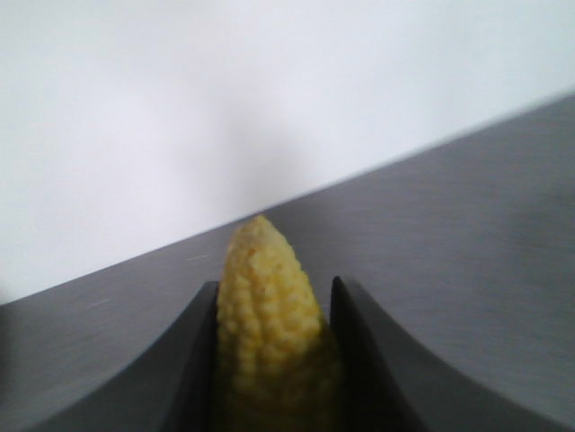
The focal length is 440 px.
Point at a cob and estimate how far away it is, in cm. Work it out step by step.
Pixel: (278, 364)
Endpoints: (217, 324), (327, 324)
Span in the image = 327 − 217 = 110 px
Physical span ≈ 2.3 cm
Distance = focal length × physical span ÷ span in the image = 440 × 2.3 ÷ 110 = 9.2 cm
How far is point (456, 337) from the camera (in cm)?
45.9
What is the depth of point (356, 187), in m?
0.60
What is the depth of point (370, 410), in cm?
6.2
